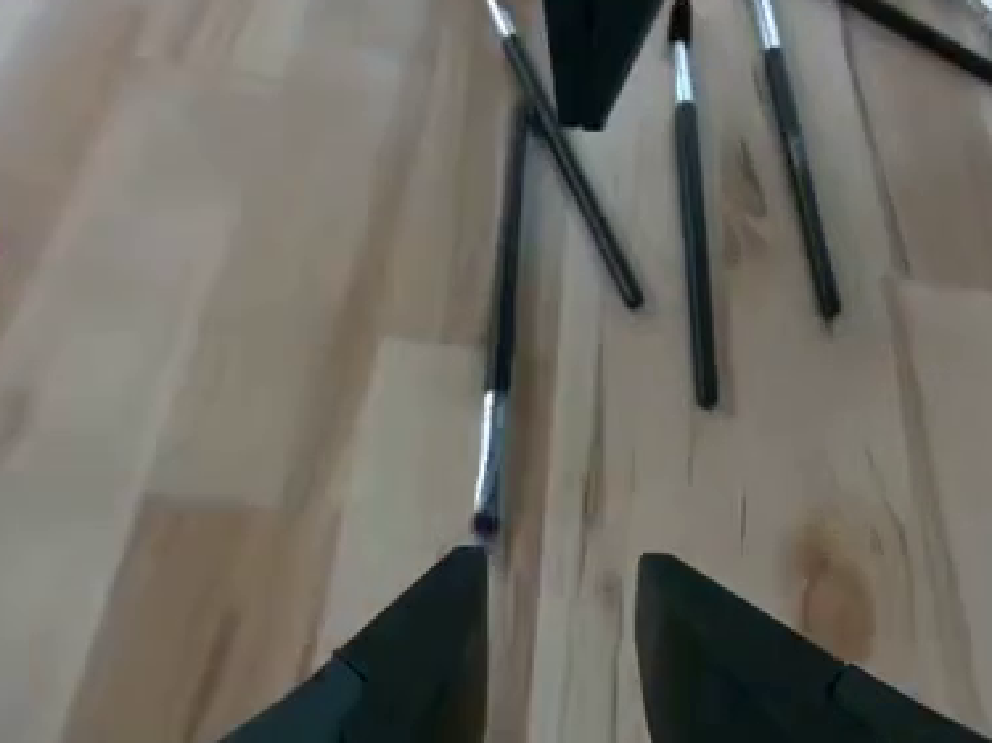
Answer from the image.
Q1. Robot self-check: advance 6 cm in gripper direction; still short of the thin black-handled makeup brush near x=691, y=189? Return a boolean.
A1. True

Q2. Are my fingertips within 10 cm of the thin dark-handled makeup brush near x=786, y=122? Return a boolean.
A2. False

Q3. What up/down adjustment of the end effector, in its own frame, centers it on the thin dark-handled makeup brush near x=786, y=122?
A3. Up 6.0 cm

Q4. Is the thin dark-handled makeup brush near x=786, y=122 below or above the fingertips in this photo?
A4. Above

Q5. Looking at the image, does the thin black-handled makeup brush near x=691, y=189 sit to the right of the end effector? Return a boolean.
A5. True

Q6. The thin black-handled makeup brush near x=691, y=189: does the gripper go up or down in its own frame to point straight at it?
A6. Up

